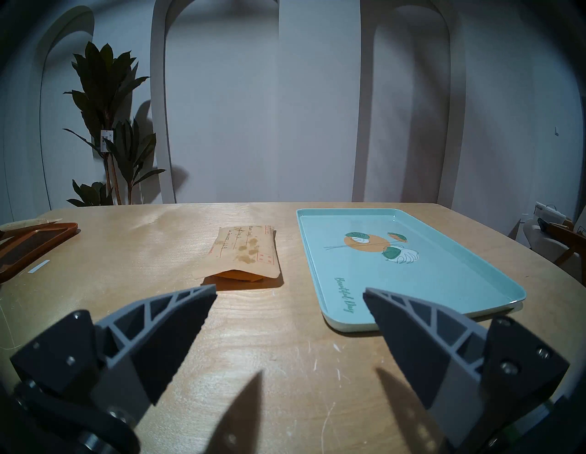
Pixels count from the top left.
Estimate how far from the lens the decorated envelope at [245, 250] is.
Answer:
roughly 27 cm
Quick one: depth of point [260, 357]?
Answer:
roughly 16 cm
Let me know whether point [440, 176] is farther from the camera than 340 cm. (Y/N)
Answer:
N
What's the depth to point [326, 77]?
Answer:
roughly 128 cm
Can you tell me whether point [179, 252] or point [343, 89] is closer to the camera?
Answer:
point [179, 252]
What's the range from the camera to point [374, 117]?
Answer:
roughly 156 cm
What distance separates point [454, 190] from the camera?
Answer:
roughly 157 cm
